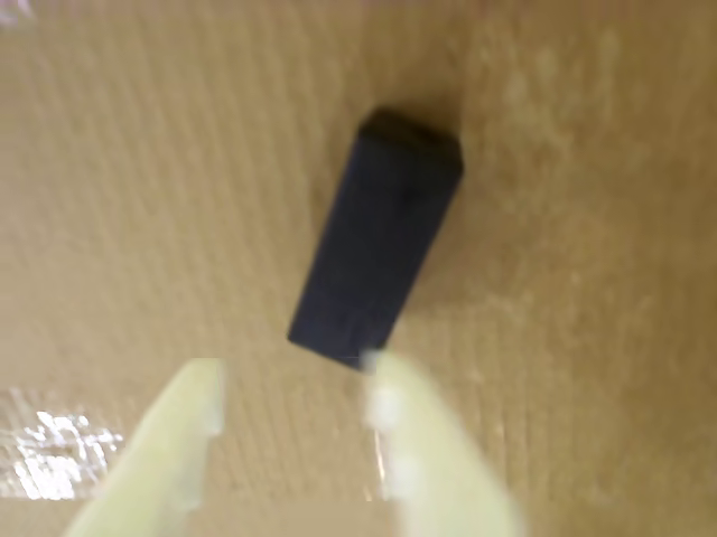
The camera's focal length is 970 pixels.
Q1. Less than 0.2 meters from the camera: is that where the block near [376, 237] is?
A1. yes

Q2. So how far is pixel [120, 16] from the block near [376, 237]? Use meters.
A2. Approximately 0.052 meters.

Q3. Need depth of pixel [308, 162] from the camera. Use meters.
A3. 0.146 meters.

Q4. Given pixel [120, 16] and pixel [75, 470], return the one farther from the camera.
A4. I'd go with pixel [75, 470].

